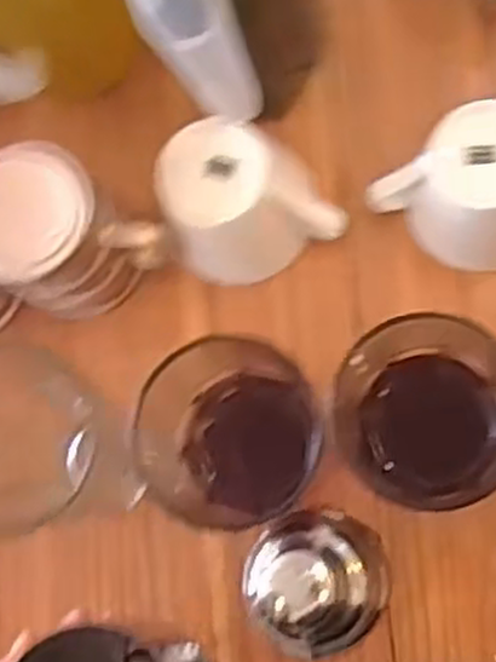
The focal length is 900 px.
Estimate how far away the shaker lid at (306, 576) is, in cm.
49.2
